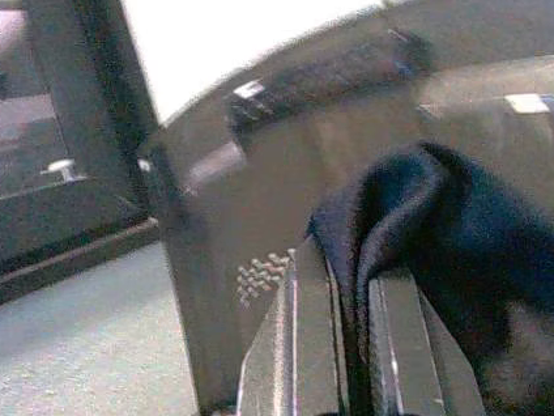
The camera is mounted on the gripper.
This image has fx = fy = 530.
How far is pixel (x=55, y=262) from where the picture was taken, in m? Roughly is fine.

0.60 metres

distance camera pixel (x=233, y=314)
[m] Roughly is fine.

0.48 metres

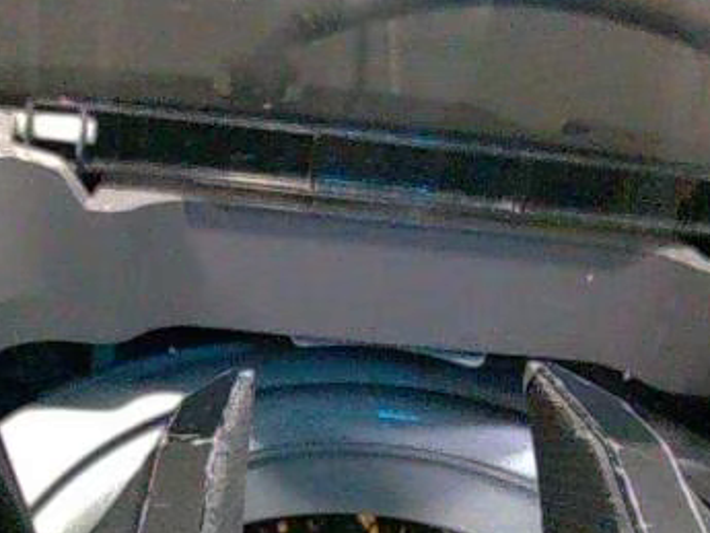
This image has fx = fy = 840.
How far is pixel (x=513, y=194) from where the picture was taken, in m? Roughly is fine.

0.38 metres

distance camera pixel (x=101, y=87)
[m] Roughly is fine.

0.36 metres

